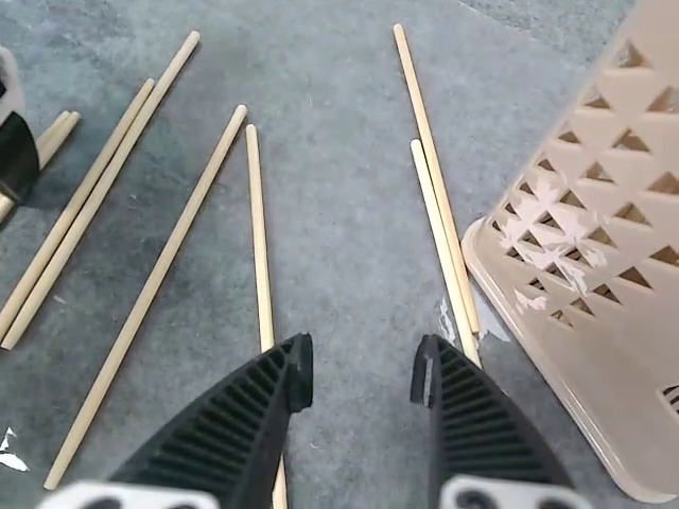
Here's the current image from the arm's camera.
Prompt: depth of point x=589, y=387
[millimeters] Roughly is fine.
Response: About 199 mm

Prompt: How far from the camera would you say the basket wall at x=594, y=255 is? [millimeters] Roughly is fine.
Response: About 163 mm

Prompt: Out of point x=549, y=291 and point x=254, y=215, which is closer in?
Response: Point x=549, y=291

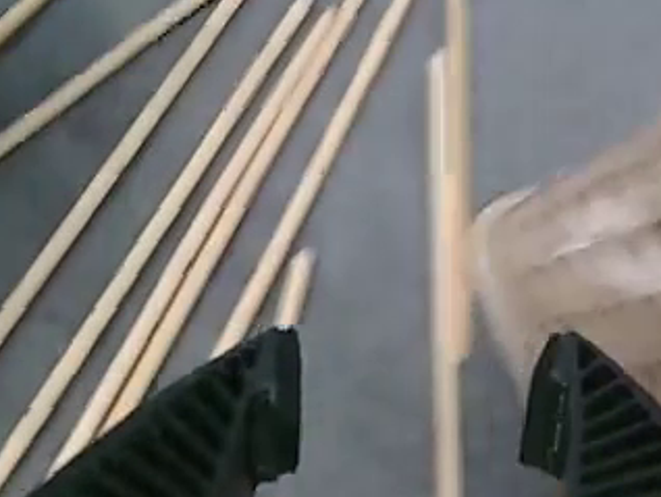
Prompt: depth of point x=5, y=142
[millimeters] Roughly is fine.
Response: About 297 mm

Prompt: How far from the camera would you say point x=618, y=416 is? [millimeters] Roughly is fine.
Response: About 111 mm

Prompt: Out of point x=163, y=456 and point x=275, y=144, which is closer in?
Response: Point x=163, y=456

